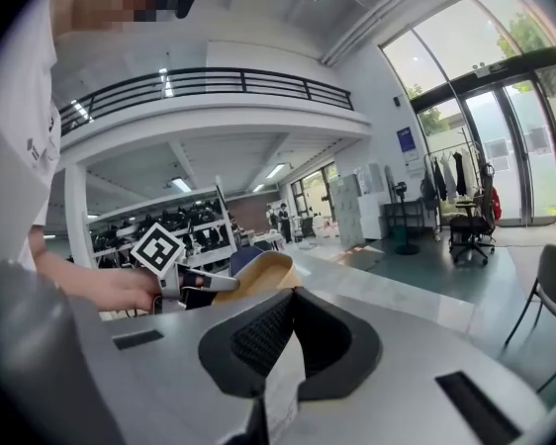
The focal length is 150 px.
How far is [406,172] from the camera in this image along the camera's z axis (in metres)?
2.196

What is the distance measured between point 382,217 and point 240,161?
3.446 m

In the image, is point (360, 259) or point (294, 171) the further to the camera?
point (294, 171)

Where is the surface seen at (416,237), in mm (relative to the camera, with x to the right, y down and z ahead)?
(2516, 309, 2106)

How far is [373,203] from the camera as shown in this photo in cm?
262.2

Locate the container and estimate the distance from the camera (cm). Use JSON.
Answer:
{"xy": [256, 273], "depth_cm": 30.5}

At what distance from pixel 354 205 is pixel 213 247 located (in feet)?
9.935

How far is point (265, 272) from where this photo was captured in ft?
1.014

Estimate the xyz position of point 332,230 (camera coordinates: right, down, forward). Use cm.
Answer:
(159.3, 25.4, 418.9)

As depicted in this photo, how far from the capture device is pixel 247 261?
1367 mm

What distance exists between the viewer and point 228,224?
5.820 feet

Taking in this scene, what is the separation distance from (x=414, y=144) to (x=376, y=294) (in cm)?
304.2

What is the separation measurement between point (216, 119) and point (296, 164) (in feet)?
11.120

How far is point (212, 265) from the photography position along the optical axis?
220.8cm

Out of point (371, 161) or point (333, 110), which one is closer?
point (333, 110)

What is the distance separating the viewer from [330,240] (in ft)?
13.586

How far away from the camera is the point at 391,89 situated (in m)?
1.830

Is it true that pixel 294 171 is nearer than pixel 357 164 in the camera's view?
No
